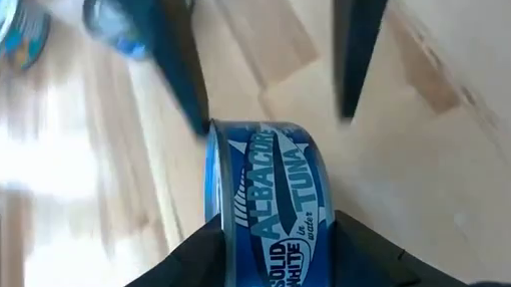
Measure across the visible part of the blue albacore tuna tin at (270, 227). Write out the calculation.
True span: about 3.1 cm
Edge pixels: (225, 232), (333, 221)
Span in the image = sqrt((333 - 225)^2 + (232 - 221)^2) = 109 px
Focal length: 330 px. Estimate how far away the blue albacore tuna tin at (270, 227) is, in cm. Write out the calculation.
Distance from the camera = focal length * true span / span in the image = 330 * 3.1 / 109 = 9.4 cm
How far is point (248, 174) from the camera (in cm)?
9.4
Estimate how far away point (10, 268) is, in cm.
27.4
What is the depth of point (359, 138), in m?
0.16
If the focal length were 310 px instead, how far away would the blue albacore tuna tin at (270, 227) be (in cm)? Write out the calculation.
Distance from the camera = focal length * true span / span in the image = 310 * 3.1 / 109 = 8.8 cm
